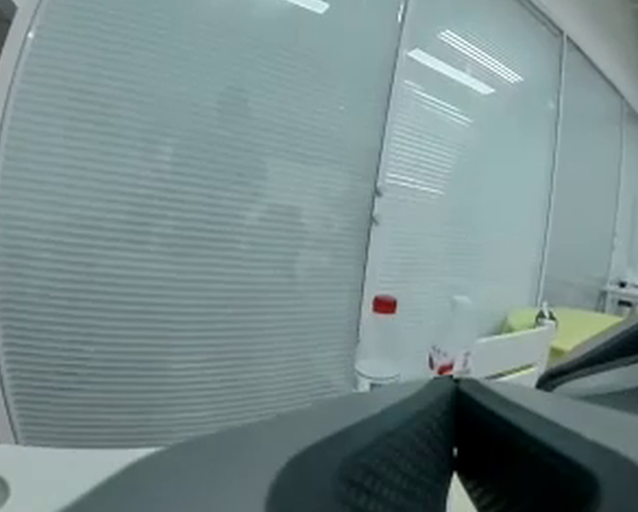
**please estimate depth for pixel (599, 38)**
Approximately 143.2 cm

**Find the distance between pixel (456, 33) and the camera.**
Approximately 108.6 cm

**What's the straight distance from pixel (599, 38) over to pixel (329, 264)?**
Approximately 247.0 cm

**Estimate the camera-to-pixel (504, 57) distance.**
Approximately 118.9 cm

